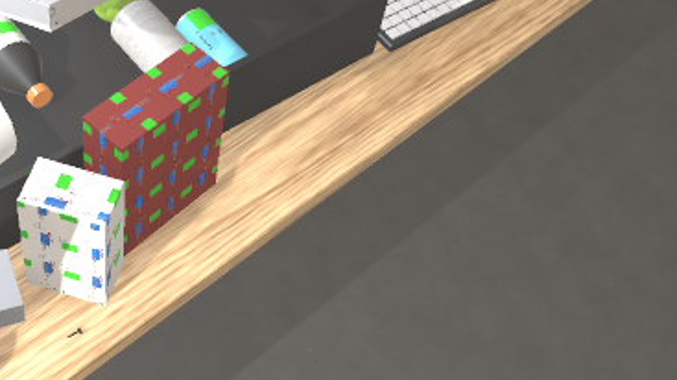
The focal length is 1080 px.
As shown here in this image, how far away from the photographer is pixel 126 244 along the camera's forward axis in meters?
1.247

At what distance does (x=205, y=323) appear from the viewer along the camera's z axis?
1.984 metres

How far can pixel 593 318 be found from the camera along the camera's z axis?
213.8 cm

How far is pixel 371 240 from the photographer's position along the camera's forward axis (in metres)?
2.157

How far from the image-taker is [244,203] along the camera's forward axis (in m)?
1.339

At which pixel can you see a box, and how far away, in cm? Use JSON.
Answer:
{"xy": [72, 229], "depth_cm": 110.9}

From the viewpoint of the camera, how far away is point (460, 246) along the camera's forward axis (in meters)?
2.185

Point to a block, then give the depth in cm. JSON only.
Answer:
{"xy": [2, 288], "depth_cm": 117.0}

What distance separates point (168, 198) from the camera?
4.140 ft

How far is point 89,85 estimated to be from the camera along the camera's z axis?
140.6 cm
